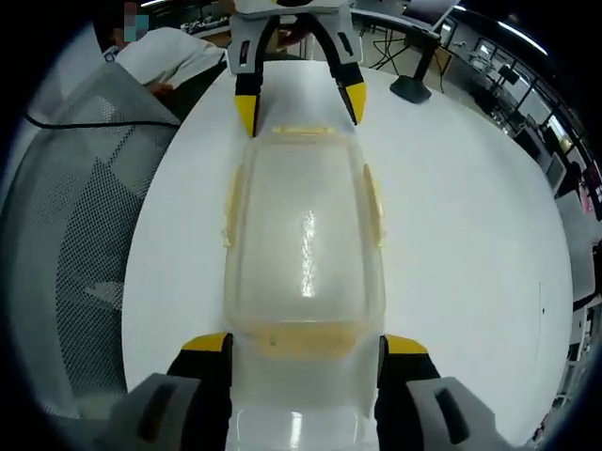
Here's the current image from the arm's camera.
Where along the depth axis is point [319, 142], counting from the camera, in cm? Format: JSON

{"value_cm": 18.4}

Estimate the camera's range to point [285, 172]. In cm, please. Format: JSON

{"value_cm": 16.8}

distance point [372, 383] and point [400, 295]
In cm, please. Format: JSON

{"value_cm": 7.2}

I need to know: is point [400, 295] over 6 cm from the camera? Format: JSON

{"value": true}

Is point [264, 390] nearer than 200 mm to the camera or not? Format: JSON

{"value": true}

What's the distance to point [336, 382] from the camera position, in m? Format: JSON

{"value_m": 0.113}

